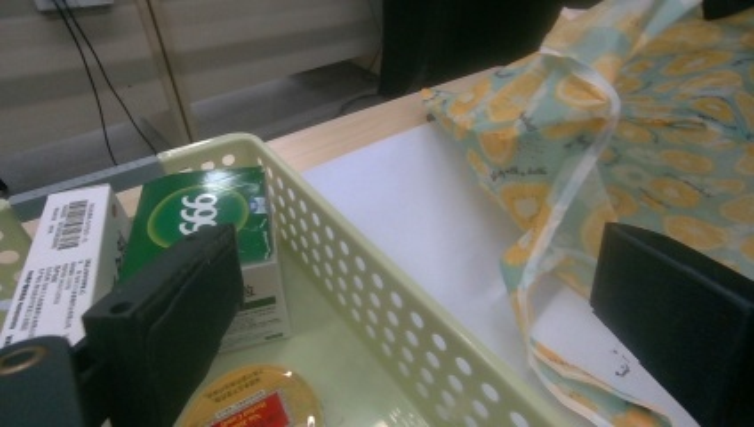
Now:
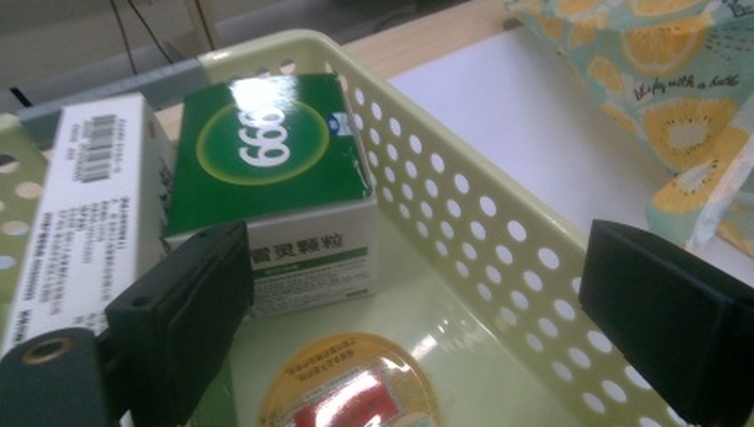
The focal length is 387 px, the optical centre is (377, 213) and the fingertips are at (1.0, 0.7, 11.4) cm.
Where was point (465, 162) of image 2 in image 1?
[343, 232]
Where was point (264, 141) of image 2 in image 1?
[198, 218]
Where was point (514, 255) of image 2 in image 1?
[380, 299]
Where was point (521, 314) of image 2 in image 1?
[392, 346]
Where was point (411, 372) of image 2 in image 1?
[304, 393]
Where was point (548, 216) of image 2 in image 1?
[392, 269]
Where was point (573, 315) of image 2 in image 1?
[417, 342]
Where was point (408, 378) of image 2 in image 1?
[301, 397]
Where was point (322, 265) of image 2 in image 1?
[241, 312]
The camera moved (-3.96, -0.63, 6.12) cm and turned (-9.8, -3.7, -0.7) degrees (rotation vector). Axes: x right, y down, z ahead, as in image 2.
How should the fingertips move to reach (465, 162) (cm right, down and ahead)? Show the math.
Same point in image 1: (343, 232)
Lens distortion: small
Without the rotation = (343, 232) rotated by (9.8, 3.7, 0.7) degrees = (368, 165)
Disparity in x = 368 - 465 = -97 px
Pixels from centre = 368 - 377 = -9 px
Depth = (focal length * move right - pixels from centre * move ahead) / disparity = (387 * (-3.96) - (-9) * 6.12) / (-97) = (-1532.52 - (-55.08)) / (-97) = -1477.44 / (-97) = 15.2 cm
Right of the camera = (x - centre x) * depth / focal length = (465 - 377) * 15.2 / 387 = 3.5 cm
Down from the camera = (y - centre y) * depth / focal length = (162 - 213) * 15.2 / 387 = -2.0 cm
From the fingertips = (right, down, depth) - fingertips = (3.5, -2.0, 15.2) - (1.0, 0.7, 11.4) = (2.5, -2.7, 3.8) cm
Would closing now pinch that exact spot? no
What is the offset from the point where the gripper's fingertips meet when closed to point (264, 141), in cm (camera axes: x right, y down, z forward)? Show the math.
Same point in image 1: (198, 218)
Lens distortion: small
Without the rotation = (198, 218) rotated by (9.8, 3.7, 0.7) degrees = (226, 150)
Disparity in x = 226 - 264 = -38 px
Pixels from centre = 226 - 377 = -151 px
Depth = (focal length * move right - pixels from centre * move ahead) / disparity = (387 * (-3.96) - (-151) * 6.12) / (-38) = (-1532.52 - (-924.12)) / (-38) = -608.4 / (-38) = 16.0 cm
Right of the camera = (x - centre x) * depth / focal length = (264 - 377) * 16.0 / 387 = -4.7 cm
Down from the camera = (y - centre y) * depth / focal length = (141 - 213) * 16.0 / 387 = -3.0 cm
From the fingertips = (right, down, depth) - fingertips = (-4.7, -3.0, 16.0) - (1.0, 0.7, 11.4) = (-5.7, -3.7, 4.6) cm
Would closing now pinch that exact spot? no
